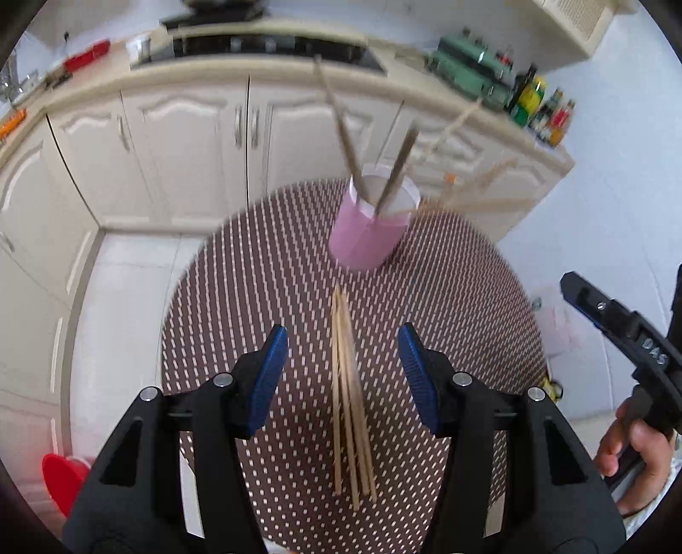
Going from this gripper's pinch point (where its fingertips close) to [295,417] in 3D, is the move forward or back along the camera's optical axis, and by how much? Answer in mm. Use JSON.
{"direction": "forward", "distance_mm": 99}

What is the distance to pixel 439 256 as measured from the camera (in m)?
0.39

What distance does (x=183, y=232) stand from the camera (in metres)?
0.99

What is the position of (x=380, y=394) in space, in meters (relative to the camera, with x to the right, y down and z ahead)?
(0.042, 0.145, 0.262)

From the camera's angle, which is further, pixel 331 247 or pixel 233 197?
pixel 233 197

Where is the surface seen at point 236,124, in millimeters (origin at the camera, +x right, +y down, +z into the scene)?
(-290, -380, 605)

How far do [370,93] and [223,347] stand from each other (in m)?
0.64

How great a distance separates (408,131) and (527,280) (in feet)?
2.91

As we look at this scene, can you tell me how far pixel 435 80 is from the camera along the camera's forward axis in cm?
70.3

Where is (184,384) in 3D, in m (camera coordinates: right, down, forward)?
(-0.164, 0.126, 0.216)

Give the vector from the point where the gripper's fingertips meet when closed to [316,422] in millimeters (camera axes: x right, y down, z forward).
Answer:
(-27, 128, 101)

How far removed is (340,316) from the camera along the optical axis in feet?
0.98

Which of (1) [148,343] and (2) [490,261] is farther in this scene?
(1) [148,343]

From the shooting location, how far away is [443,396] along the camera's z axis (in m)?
0.07

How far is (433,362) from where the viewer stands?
87 millimetres

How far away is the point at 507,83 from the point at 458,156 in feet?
1.09

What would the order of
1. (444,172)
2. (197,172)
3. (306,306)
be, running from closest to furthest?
1. (306,306)
2. (197,172)
3. (444,172)

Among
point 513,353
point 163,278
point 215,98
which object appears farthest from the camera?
point 163,278

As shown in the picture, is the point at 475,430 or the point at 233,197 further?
the point at 233,197

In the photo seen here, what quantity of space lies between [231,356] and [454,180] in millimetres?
878

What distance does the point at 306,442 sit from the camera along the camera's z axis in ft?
0.72

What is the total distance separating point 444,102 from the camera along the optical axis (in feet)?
1.91

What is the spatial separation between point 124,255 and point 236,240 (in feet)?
3.43

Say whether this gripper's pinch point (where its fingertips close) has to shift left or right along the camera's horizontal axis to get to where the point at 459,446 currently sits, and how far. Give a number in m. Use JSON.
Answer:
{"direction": "right", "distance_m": 0.029}

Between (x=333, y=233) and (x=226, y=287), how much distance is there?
5.72 inches

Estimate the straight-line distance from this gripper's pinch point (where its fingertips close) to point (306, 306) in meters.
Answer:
0.17

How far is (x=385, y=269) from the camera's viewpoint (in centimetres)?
35.0
